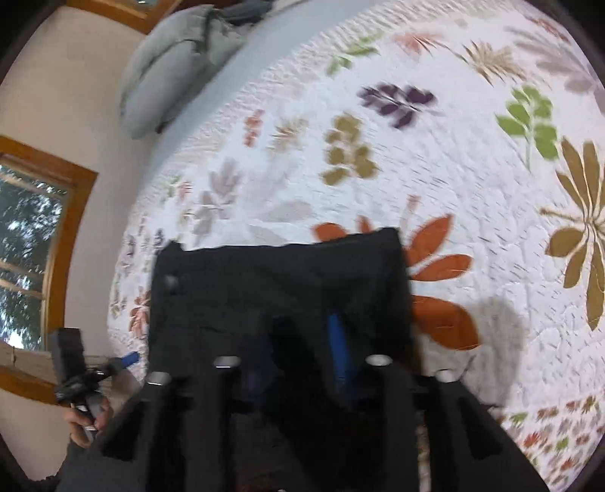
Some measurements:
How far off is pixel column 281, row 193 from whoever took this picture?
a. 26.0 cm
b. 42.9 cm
a. 26.0 cm
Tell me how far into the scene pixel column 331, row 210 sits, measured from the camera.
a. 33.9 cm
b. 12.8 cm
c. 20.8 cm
c. 20.8 cm
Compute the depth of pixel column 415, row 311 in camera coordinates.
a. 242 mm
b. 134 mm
b. 134 mm
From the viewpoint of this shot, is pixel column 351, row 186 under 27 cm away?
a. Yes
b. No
a. Yes
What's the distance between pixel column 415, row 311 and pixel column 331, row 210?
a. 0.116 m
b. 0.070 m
a. 0.116 m
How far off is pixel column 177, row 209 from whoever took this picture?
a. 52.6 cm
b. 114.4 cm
a. 52.6 cm
